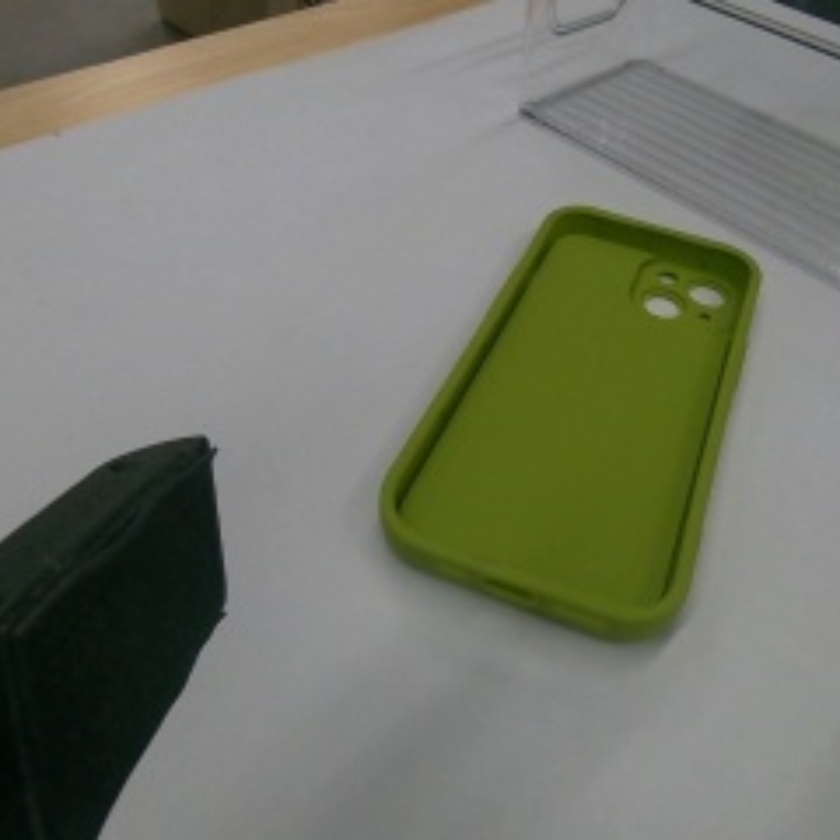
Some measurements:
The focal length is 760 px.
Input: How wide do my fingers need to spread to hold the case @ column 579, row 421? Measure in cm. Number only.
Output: 7.6
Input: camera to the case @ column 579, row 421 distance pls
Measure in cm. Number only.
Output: 21.8
